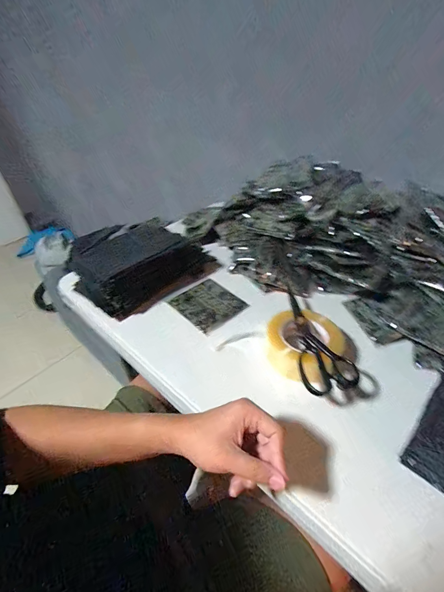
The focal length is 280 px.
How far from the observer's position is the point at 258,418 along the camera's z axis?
0.312m

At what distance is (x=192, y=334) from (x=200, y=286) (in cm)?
13.9

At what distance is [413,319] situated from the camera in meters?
0.478

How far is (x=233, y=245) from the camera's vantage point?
0.675m

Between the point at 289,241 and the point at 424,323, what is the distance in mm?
295

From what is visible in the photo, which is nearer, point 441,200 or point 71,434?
point 71,434

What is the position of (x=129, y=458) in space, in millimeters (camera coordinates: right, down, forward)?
(-113, 199, 344)

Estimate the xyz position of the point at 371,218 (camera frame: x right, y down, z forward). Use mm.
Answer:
(287, -150, 543)

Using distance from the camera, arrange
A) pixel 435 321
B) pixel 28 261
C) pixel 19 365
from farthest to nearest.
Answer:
1. pixel 28 261
2. pixel 19 365
3. pixel 435 321

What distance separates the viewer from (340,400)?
1.385 feet

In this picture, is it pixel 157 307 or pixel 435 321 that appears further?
pixel 157 307

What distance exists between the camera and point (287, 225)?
63.1 centimetres

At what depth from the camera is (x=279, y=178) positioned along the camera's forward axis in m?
0.685

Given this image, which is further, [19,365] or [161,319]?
[19,365]

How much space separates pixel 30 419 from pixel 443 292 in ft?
2.155

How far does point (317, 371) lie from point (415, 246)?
30.7cm

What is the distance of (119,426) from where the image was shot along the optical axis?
33.6cm

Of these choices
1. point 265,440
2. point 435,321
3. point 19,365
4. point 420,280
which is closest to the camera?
point 265,440

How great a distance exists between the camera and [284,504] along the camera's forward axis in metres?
0.342

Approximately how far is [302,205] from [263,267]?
0.529 ft

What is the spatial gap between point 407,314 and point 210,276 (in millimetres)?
400

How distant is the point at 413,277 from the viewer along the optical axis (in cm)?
51.7

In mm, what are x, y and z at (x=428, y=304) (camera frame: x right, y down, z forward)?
(351, 15, 480)
